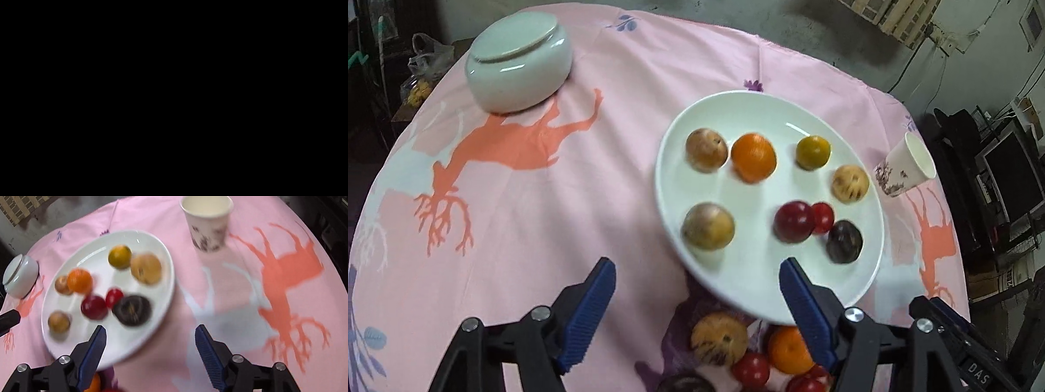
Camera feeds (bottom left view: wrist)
required jaw opening for the tan round fruit at [146, 269] ... 1.8 in.
farther target (the white plate at [92, 250], the paper cup at [208, 220]) ... The white plate.
